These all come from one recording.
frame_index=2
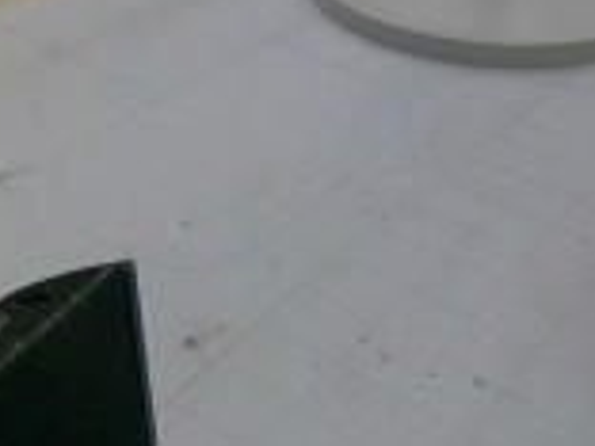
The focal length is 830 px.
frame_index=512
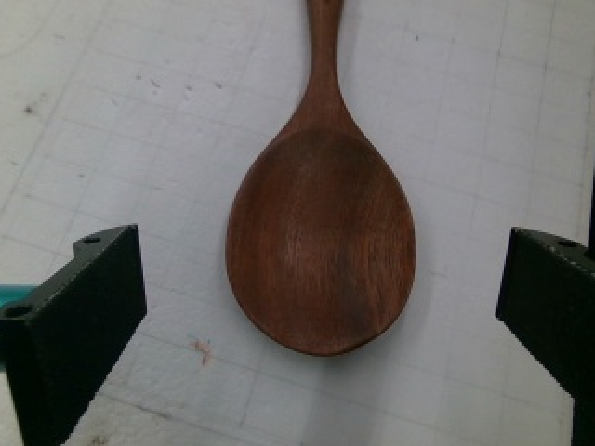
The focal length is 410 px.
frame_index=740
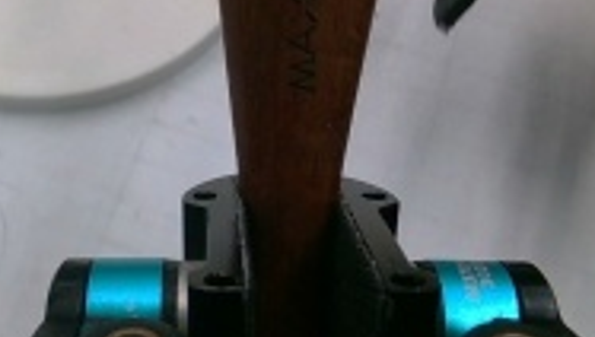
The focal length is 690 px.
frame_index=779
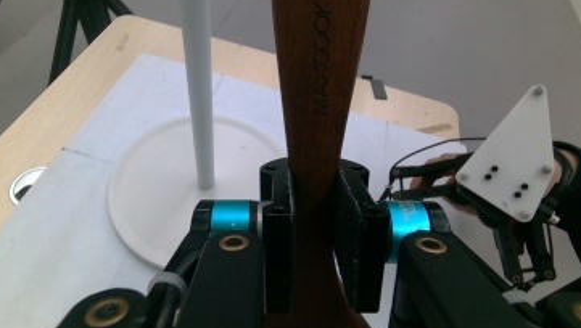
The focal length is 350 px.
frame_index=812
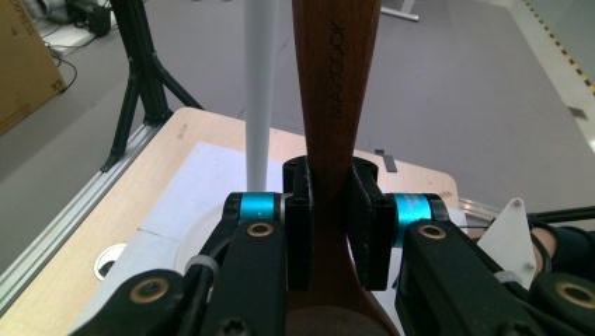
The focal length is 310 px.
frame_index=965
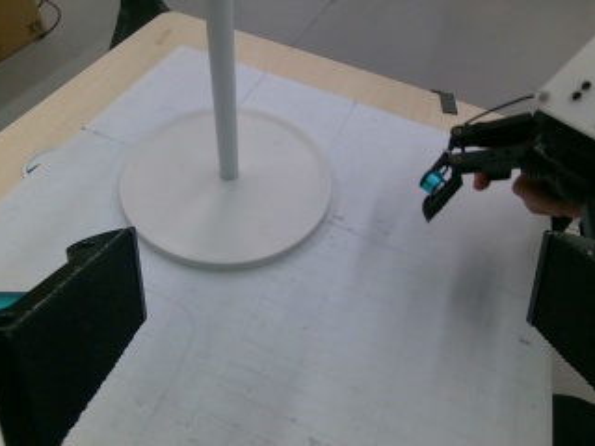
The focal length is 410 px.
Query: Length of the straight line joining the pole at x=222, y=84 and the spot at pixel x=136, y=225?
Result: 14.4 centimetres
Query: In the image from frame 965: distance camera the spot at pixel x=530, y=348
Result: 34.0 centimetres
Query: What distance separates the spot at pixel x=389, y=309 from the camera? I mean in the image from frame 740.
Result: 7.0 centimetres
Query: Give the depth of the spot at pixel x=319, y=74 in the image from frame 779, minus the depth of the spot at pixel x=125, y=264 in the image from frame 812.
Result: -32.7 centimetres
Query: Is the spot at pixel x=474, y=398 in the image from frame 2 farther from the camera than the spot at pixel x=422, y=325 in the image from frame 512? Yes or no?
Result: yes
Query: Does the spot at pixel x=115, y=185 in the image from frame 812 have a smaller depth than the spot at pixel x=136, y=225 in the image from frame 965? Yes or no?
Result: no
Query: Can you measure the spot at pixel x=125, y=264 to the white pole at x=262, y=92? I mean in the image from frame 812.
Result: 33.8 centimetres
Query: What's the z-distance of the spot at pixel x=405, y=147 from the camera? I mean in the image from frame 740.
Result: 32.0 centimetres
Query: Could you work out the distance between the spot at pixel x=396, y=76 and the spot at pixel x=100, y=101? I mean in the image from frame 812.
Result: 166.2 centimetres
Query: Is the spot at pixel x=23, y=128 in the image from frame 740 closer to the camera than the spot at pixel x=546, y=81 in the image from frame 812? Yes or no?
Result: yes
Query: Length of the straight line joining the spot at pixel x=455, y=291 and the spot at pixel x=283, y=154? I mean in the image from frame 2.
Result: 10.2 centimetres
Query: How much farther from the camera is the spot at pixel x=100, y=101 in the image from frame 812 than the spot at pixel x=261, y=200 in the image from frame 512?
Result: 128.6 centimetres
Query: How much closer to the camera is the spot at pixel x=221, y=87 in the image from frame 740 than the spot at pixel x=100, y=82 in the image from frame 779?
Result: 16.6 centimetres
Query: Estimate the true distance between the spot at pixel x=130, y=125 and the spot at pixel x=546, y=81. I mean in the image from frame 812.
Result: 265.3 centimetres
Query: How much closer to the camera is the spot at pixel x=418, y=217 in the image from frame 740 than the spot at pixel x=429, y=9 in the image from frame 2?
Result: 10.6 centimetres
